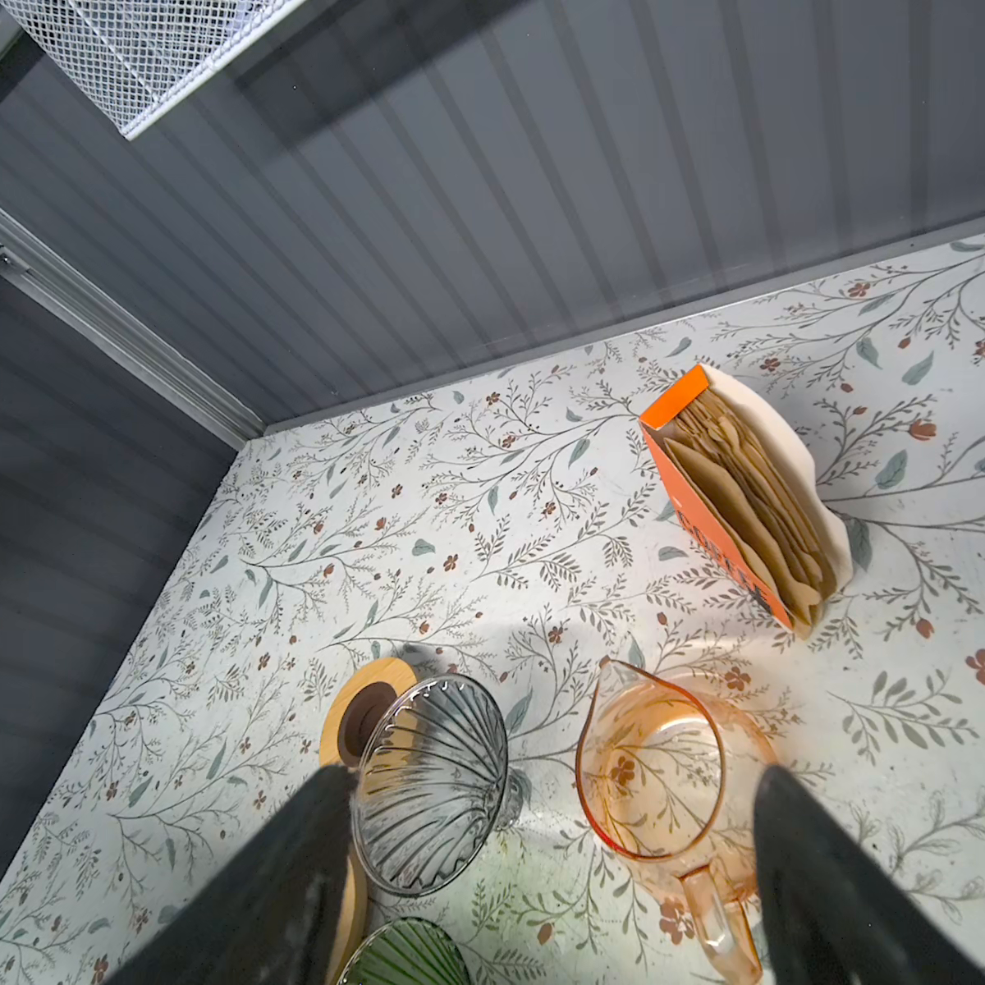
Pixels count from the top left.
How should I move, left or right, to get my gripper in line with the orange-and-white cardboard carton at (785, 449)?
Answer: Should be right.
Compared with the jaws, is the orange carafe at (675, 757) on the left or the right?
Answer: Right, no doubt.
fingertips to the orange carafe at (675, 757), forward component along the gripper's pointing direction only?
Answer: About 16.9 cm along the axis.
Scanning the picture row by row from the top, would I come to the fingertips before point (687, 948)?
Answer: Yes.
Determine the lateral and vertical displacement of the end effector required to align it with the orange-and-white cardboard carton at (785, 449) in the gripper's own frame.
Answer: Move 14.1 cm right and 4.3 cm down.
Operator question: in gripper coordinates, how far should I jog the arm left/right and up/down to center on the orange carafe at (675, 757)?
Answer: It's 7.9 cm right and 20.8 cm down.
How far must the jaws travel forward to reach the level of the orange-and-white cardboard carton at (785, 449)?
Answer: 23.5 cm in the pointing direction.
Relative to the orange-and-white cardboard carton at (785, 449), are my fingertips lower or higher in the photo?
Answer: In the photo, the fingertips appear lower than the orange-and-white cardboard carton at (785, 449).
